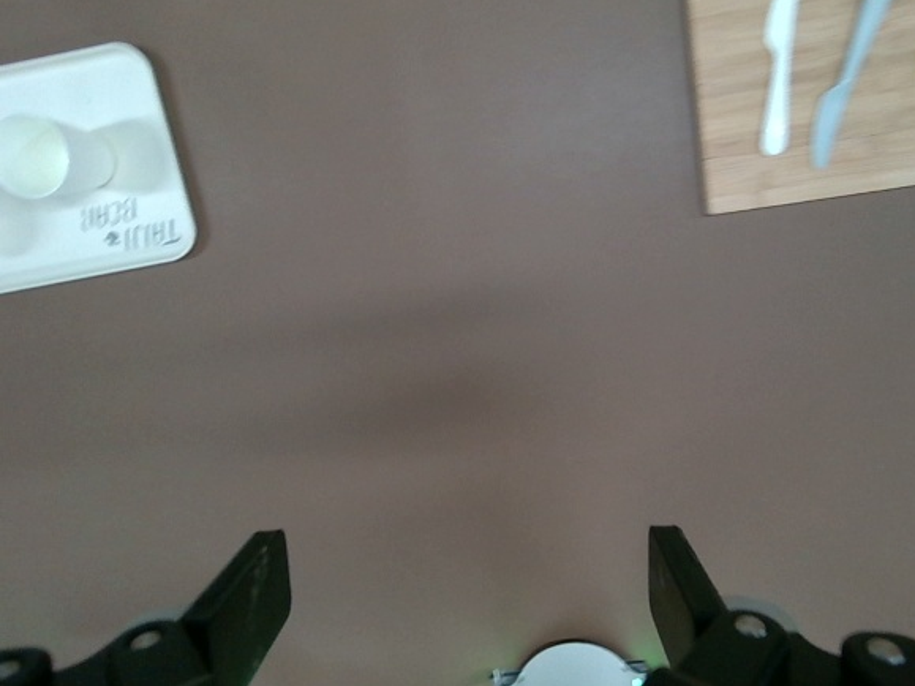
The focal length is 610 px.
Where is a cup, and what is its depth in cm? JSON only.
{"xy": [51, 158], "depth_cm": 62.2}
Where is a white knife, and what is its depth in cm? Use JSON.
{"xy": [781, 19], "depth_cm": 57.7}
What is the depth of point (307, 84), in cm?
61.7
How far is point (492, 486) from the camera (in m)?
0.694
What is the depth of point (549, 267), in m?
0.645
